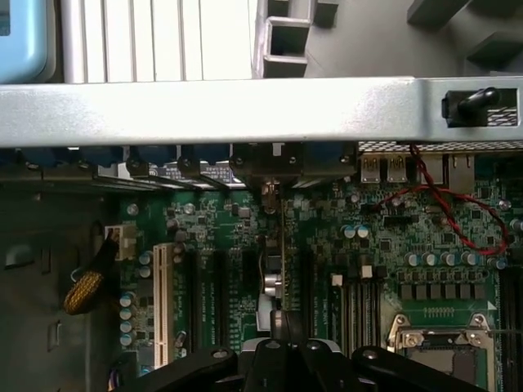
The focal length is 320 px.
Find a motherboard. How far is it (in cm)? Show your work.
Location: (386, 277)
Endpoints: (120, 269), (500, 288)
Size in the image = √((500 - 120)² + (288 - 269)²) = 380 px
Physical size ≈ 27.6 cm
Depth = focal length × physical size / size in the image = 320 × 27.6 / 380 = 23.2 cm
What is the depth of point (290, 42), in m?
0.227
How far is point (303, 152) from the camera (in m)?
0.122
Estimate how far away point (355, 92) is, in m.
0.083
